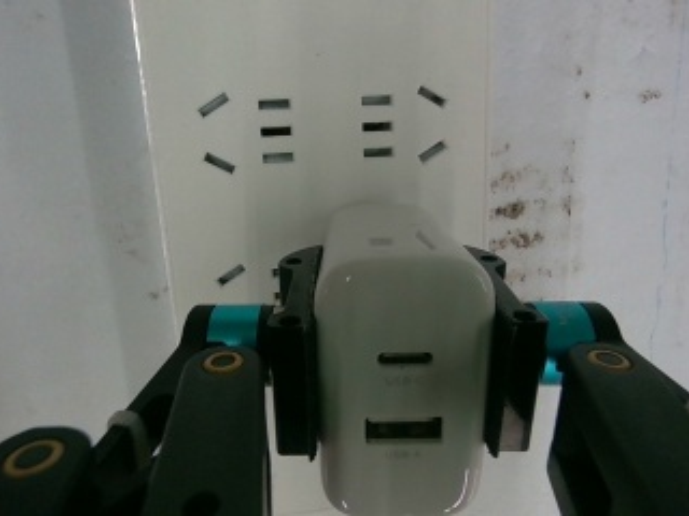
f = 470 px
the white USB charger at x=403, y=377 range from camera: 76 mm
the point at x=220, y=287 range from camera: 121 mm
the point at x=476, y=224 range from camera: 129 mm
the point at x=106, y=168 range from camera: 137 mm
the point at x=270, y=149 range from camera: 116 mm
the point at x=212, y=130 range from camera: 113 mm
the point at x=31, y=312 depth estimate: 142 mm
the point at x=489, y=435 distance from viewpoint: 82 mm
